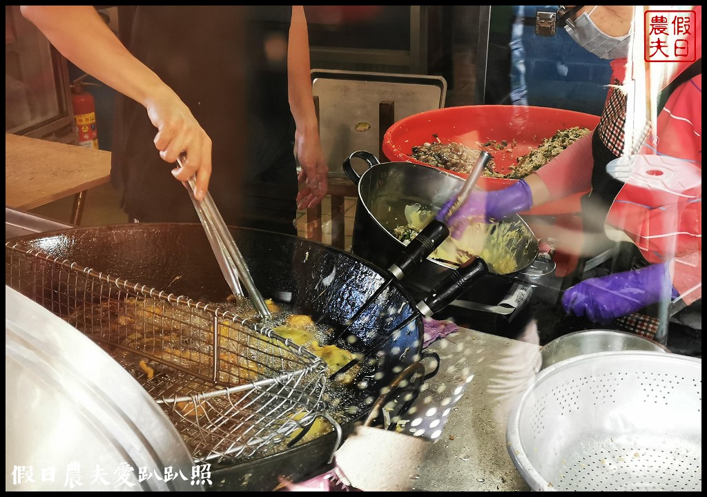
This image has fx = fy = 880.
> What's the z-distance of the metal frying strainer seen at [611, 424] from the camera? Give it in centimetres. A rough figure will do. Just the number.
137
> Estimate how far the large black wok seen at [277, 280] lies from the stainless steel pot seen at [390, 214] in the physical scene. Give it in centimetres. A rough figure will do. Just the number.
25
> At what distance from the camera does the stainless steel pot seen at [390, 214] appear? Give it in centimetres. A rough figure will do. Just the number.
150
